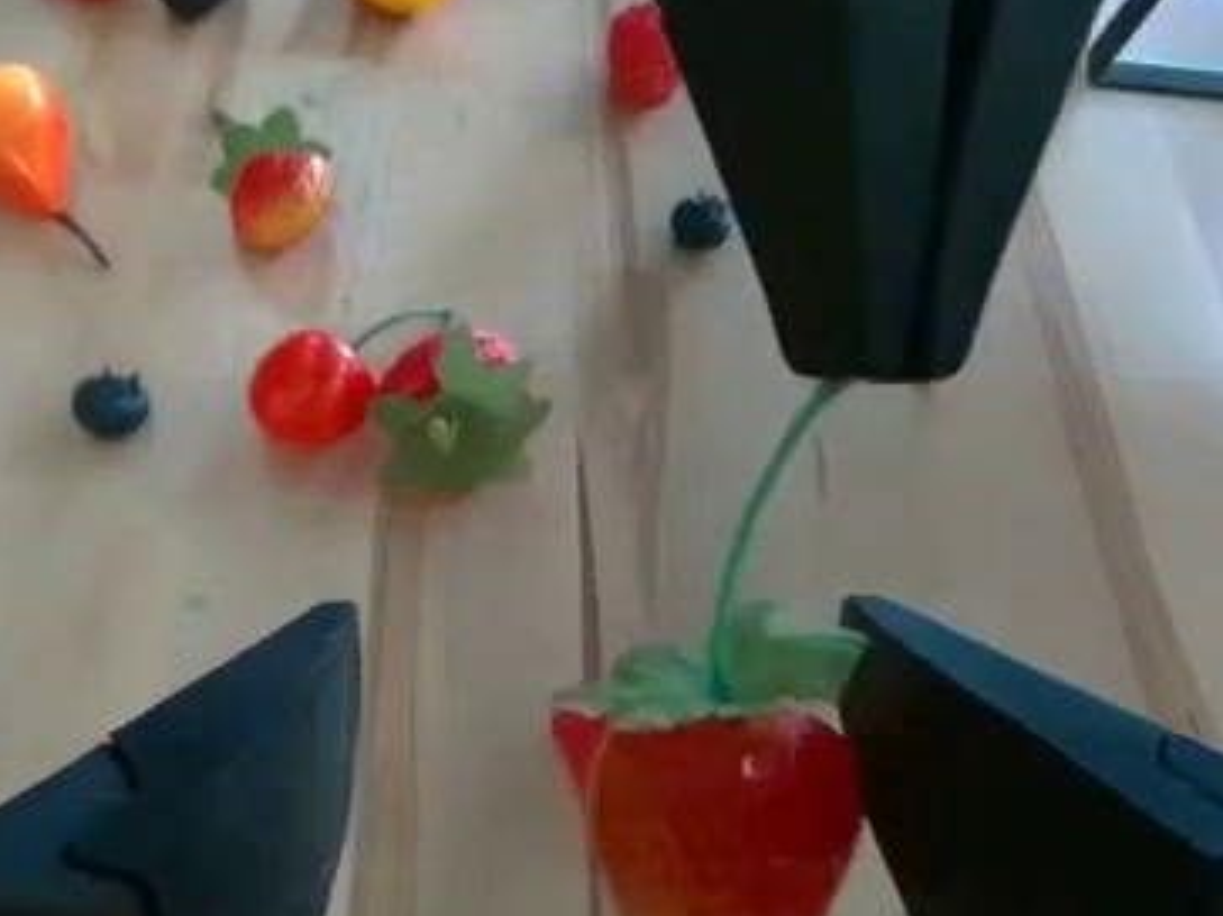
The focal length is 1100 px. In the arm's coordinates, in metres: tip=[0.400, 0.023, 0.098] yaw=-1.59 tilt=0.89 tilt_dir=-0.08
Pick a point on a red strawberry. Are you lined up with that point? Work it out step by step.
Red strawberry: at (712, 833)
Spot straight below the gripper: (531, 869)
Error right in the image ≈ 0.004 m
Error up in the image ≈ -0.020 m, ignoring height (the point only appears above the landing spot because of the viewpoint)
Image right, in the arm's axes = (cos(yaw), sin(yaw)) = (cos(-1.59), sin(-1.59)) = (-0.019, -1.000)
Image up, in the arm's axes = (-sin(yaw), cos(yaw)) = (1.000, -0.019)
Move = error right × image right + error up × image up = 0.004 × (-0.019, -1.000) + (-0.020) × (1.000, -0.019) = (-0.020, -0.004) m
Target = tip + move = (0.400, 0.023) + (-0.020, -0.004) = (0.380, 0.019) m
Length of the move = √((-0.020)² + (-0.004)²) = 0.02040 m
Lined up (within 0.02 m)? 0.02040 ≥ 0.02, so no
